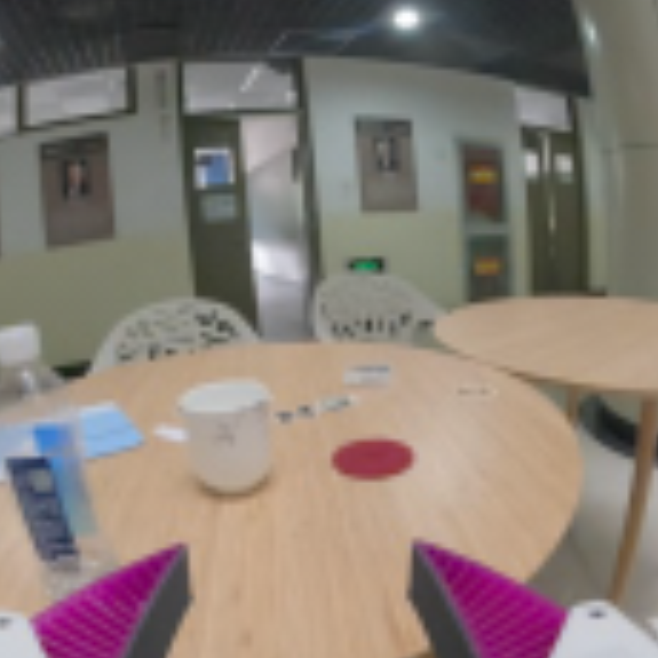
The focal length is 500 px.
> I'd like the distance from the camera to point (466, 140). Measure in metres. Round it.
~4.74 metres.
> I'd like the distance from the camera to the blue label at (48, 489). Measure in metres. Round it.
~0.28 metres.
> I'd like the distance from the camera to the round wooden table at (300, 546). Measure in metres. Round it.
~0.39 metres.
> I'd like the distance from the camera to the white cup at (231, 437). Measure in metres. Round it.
~0.45 metres.
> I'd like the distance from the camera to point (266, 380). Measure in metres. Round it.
~0.86 metres.
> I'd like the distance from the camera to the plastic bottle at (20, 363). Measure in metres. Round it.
~0.28 metres.
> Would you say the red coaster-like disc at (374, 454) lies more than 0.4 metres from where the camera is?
Yes.
